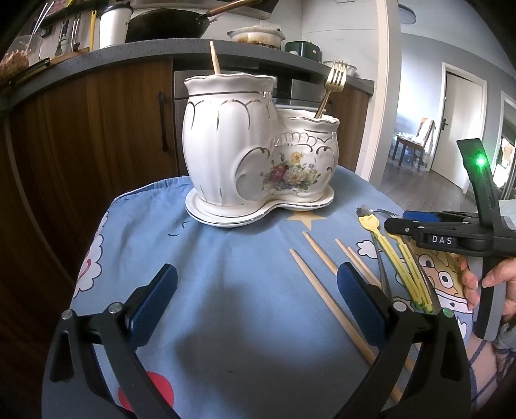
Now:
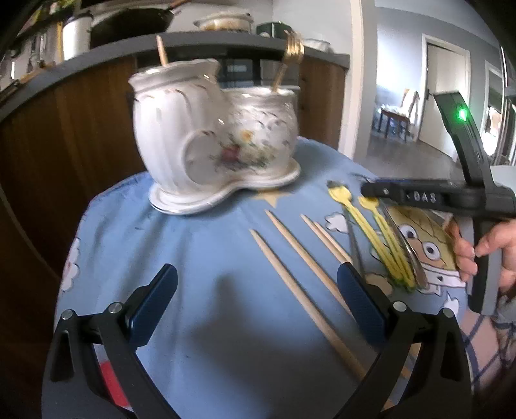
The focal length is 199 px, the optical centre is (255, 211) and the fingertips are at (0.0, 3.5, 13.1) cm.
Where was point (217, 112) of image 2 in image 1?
[273, 130]
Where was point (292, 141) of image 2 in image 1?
[334, 167]
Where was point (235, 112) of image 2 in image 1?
[288, 133]
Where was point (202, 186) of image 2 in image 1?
[247, 201]
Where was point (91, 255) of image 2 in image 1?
[116, 256]
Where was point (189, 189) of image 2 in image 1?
[234, 202]
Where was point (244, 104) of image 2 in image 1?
[297, 127]
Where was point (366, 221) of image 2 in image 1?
[393, 249]
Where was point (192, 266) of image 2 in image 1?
[231, 280]
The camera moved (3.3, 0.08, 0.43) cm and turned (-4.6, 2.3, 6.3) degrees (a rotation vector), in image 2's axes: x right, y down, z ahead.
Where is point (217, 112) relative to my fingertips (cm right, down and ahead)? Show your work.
Same point in image 1: (273, 130)
Lens distortion: too large to triangulate
Estimated depth ≈ 15.1 cm
Right of the camera ≈ -3.2 cm
Down from the camera ≈ -8.4 cm
Offset = (right, down, depth) - fingertips = (-3.2, -8.4, 15.1) - (0.0, 3.5, 13.1) = (-3.2, -11.9, 2.0) cm
Between the fingers? no
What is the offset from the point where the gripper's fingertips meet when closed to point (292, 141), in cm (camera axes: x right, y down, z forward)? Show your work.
Same point in image 1: (334, 167)
Lens distortion: too large to triangulate
Estimated depth ≈ 20.2 cm
Right of the camera ≈ 4.0 cm
Down from the camera ≈ -7.5 cm
Offset = (right, down, depth) - fingertips = (4.0, -7.5, 20.2) - (0.0, 3.5, 13.1) = (4.0, -11.0, 7.1) cm
Between the fingers? no
